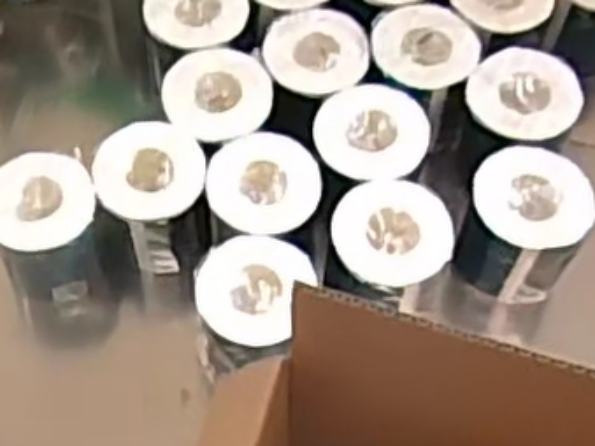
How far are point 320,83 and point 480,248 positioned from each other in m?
0.20

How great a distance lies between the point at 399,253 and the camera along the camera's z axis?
0.93m

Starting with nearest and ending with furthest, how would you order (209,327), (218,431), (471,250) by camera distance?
1. (218,431)
2. (209,327)
3. (471,250)

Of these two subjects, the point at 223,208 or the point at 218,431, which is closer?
the point at 218,431

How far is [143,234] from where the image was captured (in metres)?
0.96

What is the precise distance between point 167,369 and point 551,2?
0.50 metres

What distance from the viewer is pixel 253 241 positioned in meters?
0.92

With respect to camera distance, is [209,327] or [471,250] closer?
[209,327]

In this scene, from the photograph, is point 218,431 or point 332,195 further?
point 332,195

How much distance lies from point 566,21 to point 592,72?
69mm

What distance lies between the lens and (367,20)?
3.400ft

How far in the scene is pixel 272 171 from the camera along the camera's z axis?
955 mm

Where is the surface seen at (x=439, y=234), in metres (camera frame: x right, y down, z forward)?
(0.116, 0.009, 0.933)

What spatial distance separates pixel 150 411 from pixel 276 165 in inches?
11.29

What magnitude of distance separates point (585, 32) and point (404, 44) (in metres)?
0.18

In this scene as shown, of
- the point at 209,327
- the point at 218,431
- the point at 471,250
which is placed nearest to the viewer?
the point at 218,431

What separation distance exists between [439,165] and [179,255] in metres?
0.26

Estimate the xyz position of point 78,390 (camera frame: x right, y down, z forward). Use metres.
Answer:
(-0.217, 0.165, 1.084)

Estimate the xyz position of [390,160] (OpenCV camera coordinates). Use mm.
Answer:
(78, -54, 964)

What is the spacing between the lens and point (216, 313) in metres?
0.90

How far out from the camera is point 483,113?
0.98 m

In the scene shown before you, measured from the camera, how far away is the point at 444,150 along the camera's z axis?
106.4 centimetres

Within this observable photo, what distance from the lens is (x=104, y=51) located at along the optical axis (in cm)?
128.1
